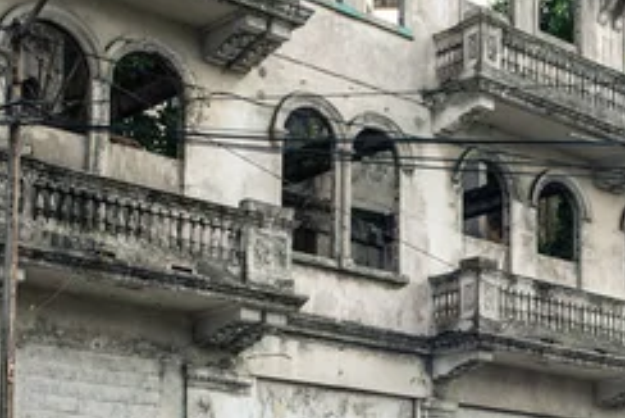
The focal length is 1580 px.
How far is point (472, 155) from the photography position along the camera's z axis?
24.7 metres

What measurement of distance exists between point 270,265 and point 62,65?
3560mm

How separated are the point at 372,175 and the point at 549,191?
4.01 metres

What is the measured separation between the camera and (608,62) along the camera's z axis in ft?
90.3

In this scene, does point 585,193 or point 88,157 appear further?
point 585,193

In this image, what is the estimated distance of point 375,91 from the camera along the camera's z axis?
23.3 m

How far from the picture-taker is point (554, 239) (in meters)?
26.2

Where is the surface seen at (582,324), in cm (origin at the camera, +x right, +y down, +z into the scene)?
(420, 179, 2428)

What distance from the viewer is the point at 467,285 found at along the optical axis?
2297 cm

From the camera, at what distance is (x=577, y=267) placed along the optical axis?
85.1 feet

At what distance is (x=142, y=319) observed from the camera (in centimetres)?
2005

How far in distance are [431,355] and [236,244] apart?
458 cm

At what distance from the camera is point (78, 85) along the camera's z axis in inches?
799

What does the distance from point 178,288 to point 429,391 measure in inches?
221

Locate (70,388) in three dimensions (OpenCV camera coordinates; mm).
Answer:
(-2888, 2158, 19287)

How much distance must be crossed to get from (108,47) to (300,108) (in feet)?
10.7

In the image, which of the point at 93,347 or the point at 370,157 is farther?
the point at 370,157

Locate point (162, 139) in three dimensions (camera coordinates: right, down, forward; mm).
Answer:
(-1947, -900, 21097)

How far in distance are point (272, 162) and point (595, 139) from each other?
20.1 feet

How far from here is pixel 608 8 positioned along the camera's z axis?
27.6 m

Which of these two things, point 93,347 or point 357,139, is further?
point 357,139
